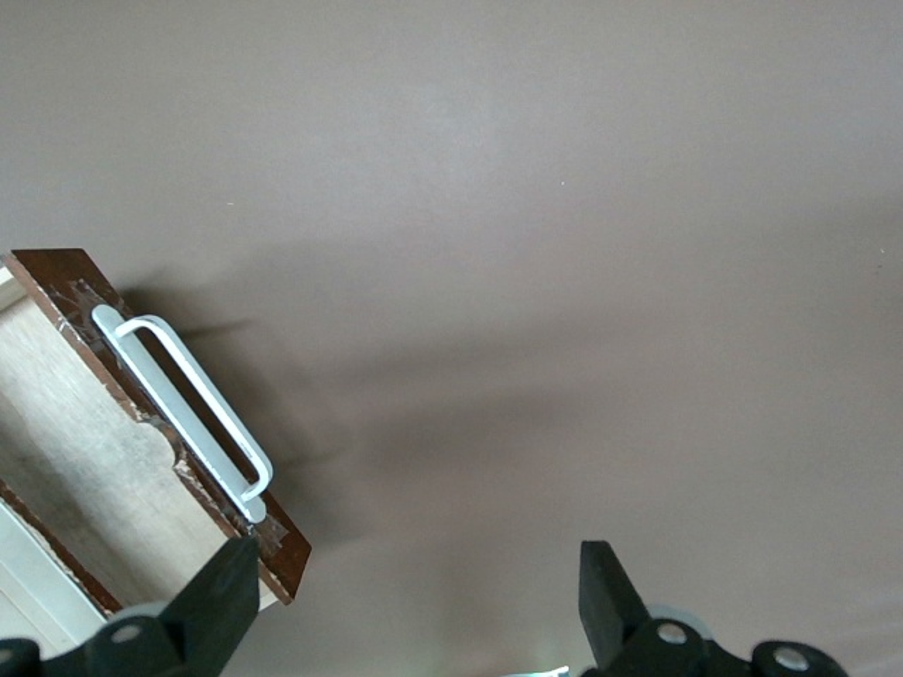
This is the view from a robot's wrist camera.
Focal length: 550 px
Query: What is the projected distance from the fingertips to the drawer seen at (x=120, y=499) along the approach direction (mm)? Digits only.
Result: 288
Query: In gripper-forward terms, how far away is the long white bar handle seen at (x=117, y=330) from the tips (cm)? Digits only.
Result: 25.6
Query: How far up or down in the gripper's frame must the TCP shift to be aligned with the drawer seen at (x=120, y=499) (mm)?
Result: down: 129
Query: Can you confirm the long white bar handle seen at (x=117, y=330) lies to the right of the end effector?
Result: No
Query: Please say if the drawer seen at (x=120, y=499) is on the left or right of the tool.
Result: left
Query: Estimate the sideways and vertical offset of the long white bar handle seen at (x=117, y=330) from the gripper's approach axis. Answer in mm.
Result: left: 242, then up: 22
